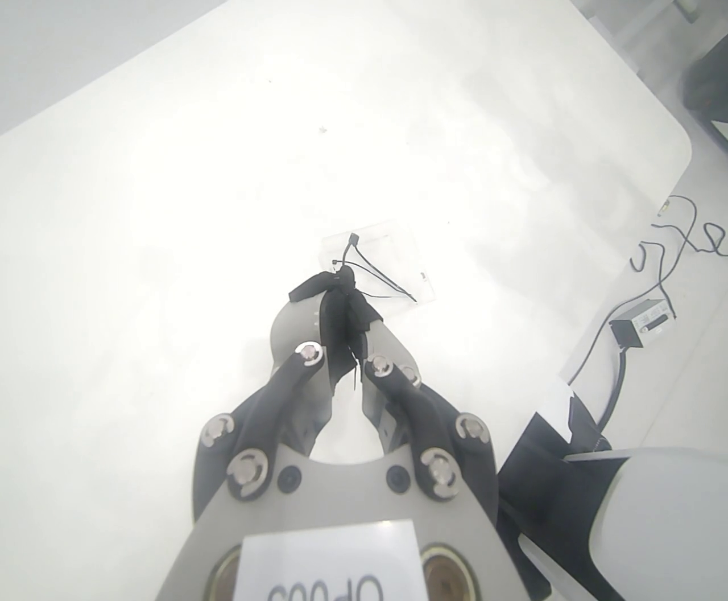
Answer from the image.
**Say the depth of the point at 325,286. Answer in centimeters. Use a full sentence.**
The point at 325,286 sits 12.4 cm from the camera.

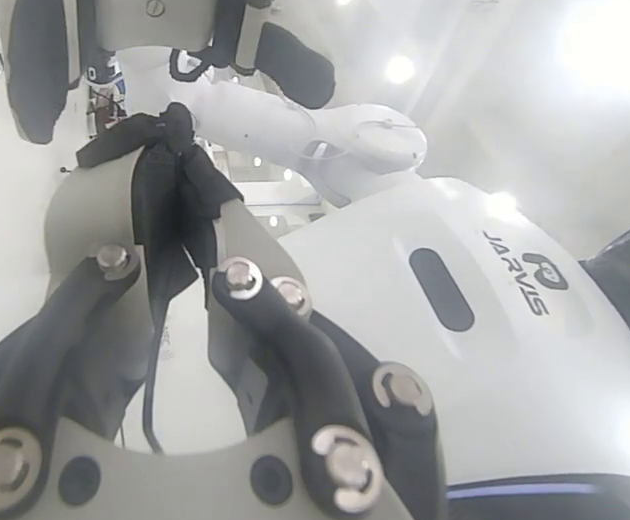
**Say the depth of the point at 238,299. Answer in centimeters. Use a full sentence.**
The point at 238,299 sits 9.0 cm from the camera.

